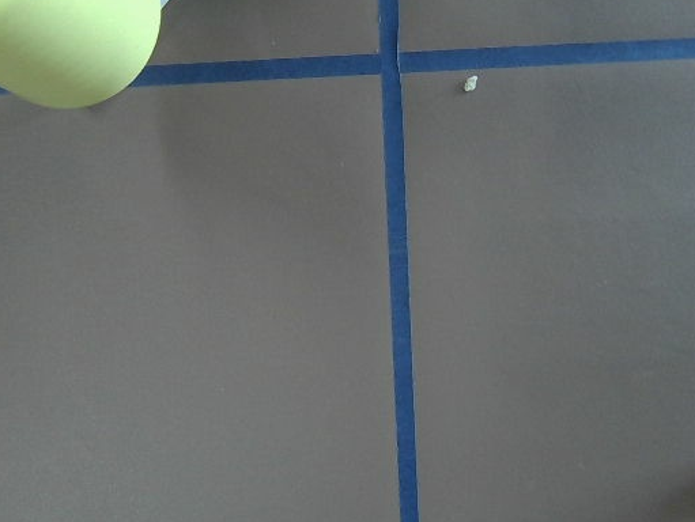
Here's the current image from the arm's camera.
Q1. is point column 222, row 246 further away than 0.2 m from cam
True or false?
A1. True.

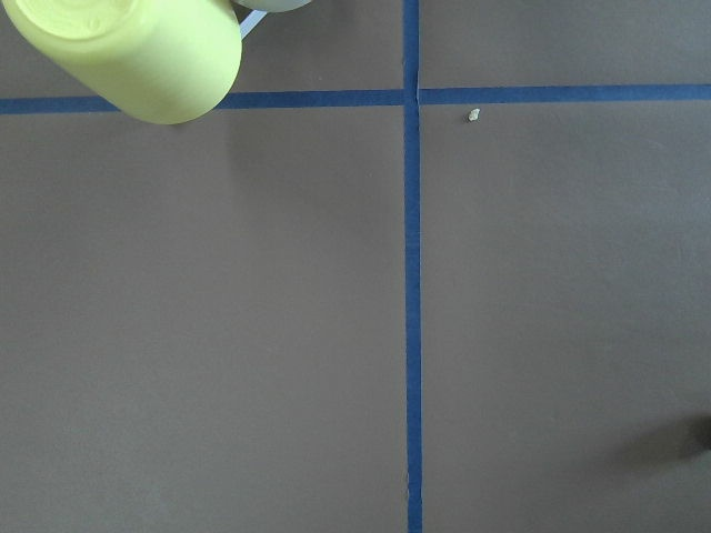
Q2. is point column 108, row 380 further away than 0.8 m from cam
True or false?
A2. False.

